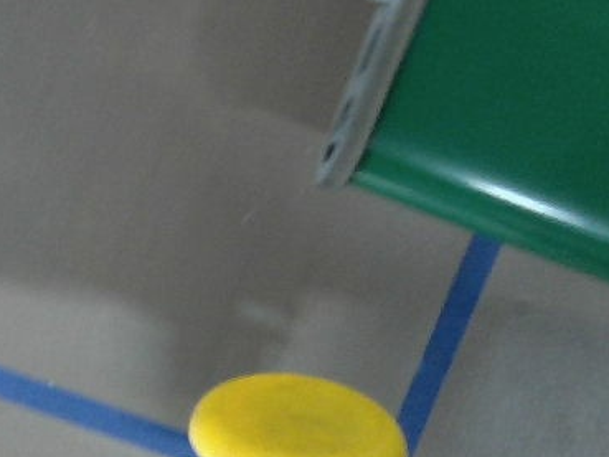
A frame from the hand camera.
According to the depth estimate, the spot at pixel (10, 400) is 24.1cm from the camera.
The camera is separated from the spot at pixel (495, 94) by 17.4cm.
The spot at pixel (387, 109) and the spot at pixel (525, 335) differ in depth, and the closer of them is the spot at pixel (387, 109).
